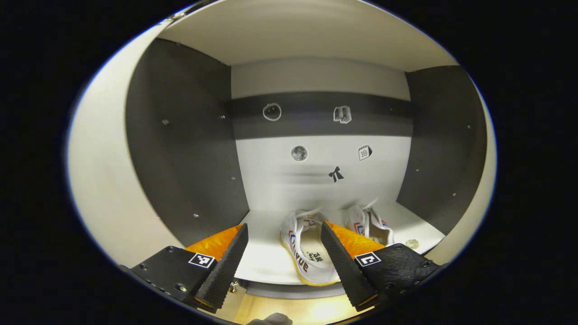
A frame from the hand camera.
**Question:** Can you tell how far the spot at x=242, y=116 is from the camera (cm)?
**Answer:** 31.2 centimeters

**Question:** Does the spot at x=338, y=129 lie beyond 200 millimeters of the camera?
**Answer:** yes

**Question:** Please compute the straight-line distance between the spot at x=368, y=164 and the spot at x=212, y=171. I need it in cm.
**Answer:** 36.3 centimeters

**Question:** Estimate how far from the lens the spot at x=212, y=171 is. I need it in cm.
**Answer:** 24.1 centimeters

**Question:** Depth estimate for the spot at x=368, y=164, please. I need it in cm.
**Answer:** 33.7 centimeters

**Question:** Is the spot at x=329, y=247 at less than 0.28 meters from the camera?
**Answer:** yes

